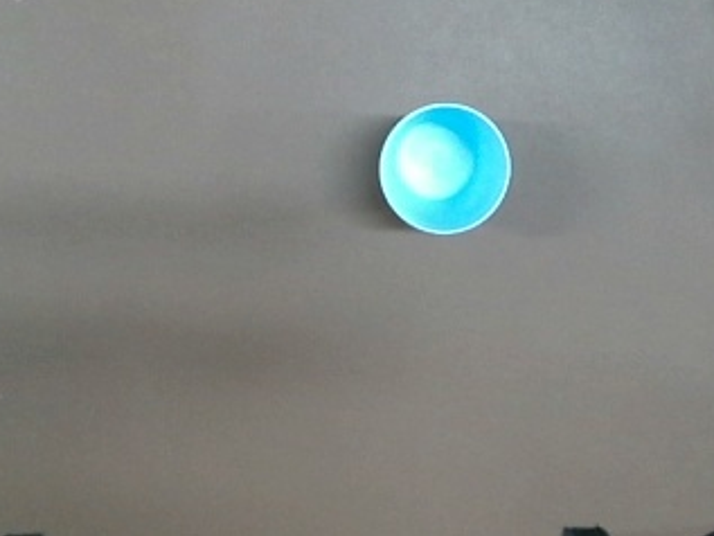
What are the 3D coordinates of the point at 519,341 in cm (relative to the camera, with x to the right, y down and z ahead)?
(11.3, 5.1, 61.2)

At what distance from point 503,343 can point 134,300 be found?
26.0cm

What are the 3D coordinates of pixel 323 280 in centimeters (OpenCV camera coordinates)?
(-2.3, 0.8, 60.7)

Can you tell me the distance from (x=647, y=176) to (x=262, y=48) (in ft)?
0.90

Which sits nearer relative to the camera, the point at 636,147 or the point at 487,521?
the point at 636,147

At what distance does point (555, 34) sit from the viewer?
0.57m

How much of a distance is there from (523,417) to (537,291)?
91mm

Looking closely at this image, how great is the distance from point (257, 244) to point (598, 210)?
0.23 metres

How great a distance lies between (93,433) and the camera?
630 millimetres

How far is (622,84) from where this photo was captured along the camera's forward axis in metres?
0.58

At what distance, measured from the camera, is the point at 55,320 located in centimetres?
61.6

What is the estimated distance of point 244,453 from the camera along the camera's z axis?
63.1cm

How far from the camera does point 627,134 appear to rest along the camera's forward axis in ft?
1.92

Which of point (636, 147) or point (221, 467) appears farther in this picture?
point (221, 467)

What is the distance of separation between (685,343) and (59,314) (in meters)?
0.44

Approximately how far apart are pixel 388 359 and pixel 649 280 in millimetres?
189

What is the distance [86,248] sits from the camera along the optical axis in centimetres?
60.6

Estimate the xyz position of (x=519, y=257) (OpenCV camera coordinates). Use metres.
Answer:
(0.112, -0.007, 0.601)

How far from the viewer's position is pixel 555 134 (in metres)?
0.59

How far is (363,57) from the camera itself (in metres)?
0.58

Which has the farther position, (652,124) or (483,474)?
(483,474)
